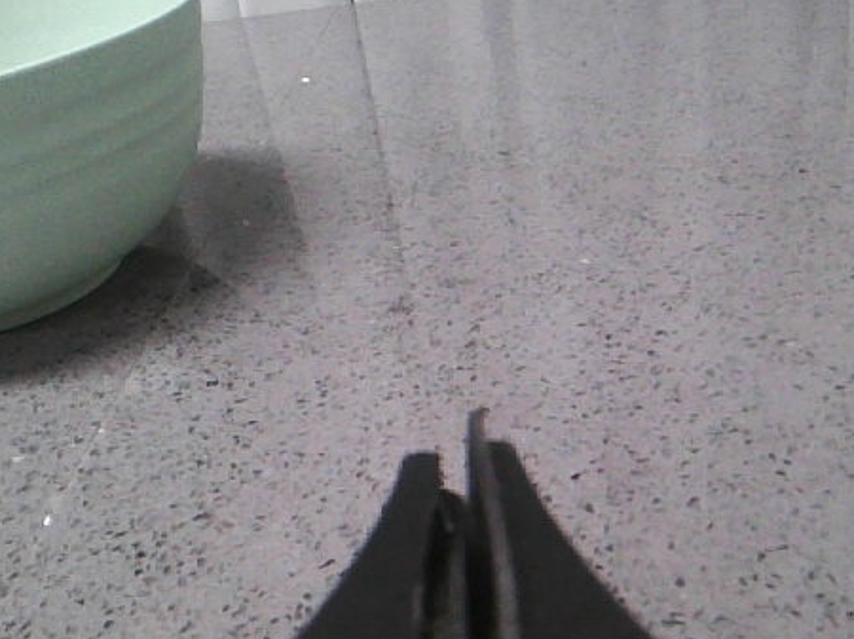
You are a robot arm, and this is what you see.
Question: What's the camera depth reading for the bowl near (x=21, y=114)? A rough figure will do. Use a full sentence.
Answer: In this image, the depth of the bowl is roughly 263 mm.

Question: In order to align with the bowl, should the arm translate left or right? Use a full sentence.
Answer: With the gripper as reference, the bowl sits to the left.

